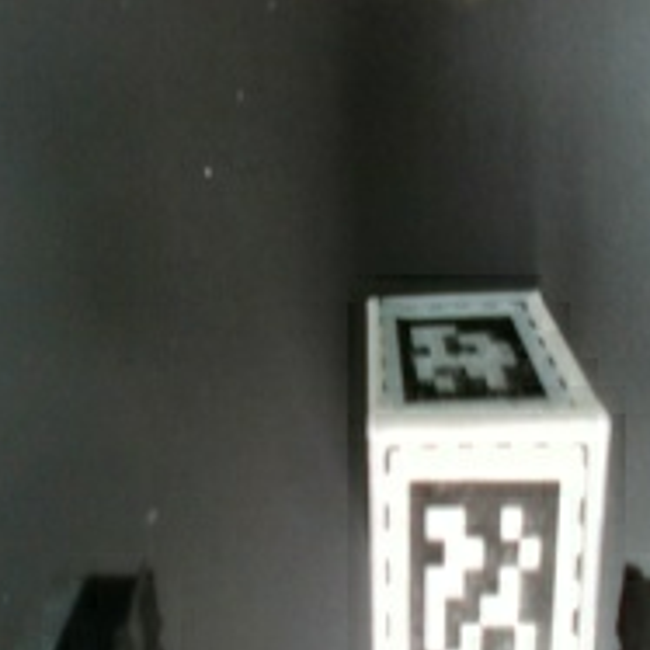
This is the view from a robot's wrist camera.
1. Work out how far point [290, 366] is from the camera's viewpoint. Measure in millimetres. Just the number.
103
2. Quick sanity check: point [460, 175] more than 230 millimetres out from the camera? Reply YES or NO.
NO
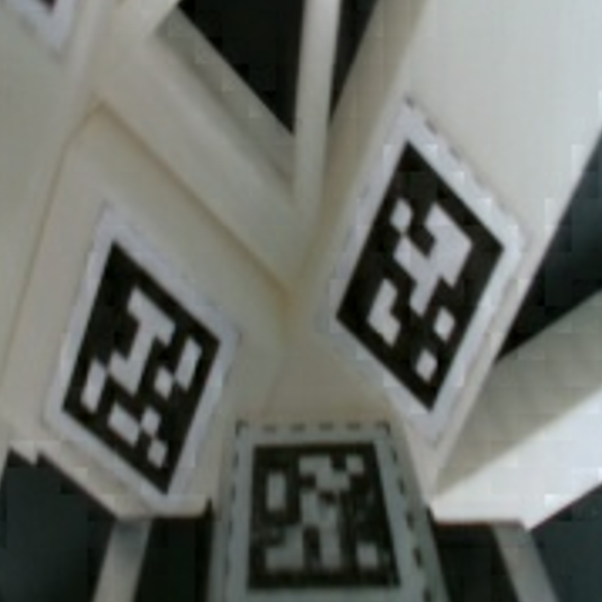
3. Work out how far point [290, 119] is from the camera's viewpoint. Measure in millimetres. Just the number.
178
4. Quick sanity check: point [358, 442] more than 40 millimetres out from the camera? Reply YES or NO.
YES
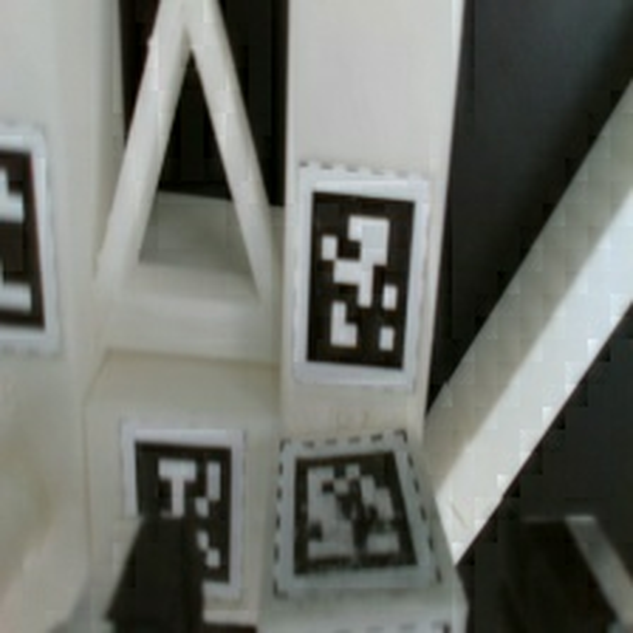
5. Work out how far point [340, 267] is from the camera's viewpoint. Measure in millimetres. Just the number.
85
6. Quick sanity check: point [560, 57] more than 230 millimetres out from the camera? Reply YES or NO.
NO
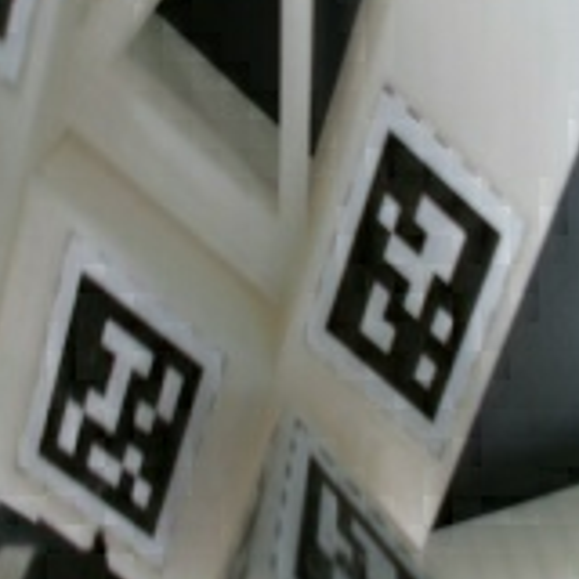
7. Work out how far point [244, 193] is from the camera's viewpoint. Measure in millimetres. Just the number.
94
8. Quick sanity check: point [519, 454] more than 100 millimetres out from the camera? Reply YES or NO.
YES
